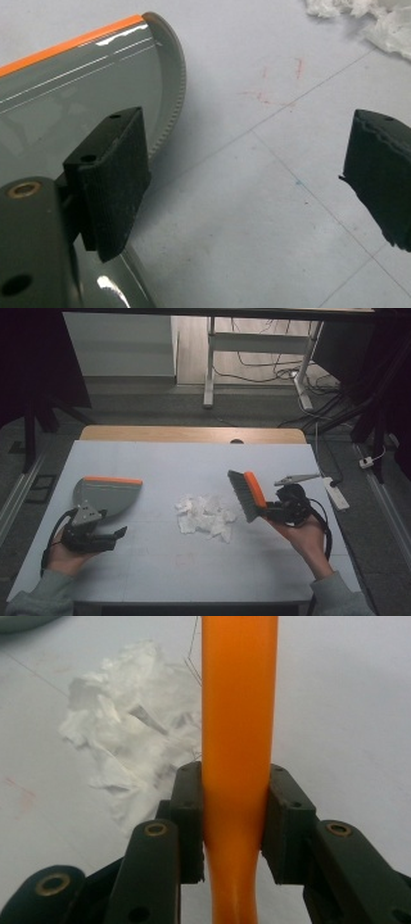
Q1. What's the z-distance of point (154,53) from the camera?
A1. Its depth is about 214 mm.

Q2. Estimate the camera's range to the grey pan at pixel (38,115).
A2. Around 196 mm.

Q3. How far would I have to move to get from point (191,46) to the grey pan at pixel (38,115) in a straight line?
A3. approx 110 mm

Q4. How far is point (320,62) from where the picture was taken?
A4. 201 mm from the camera.

Q5. Which is farther out, point (203,282) or point (318,106)?
A5. Point (318,106) is more distant.

Q6. Tell me how far it is between point (327,108) and point (203,282).
A6. Somewhere around 124 mm.

Q7. What's nearer the camera in this picture, point (327,108) or point (191,46)?
A7. Point (327,108), I think.

Q8. Estimate the distance between the camera and point (174,204).
A8. 160 mm from the camera.

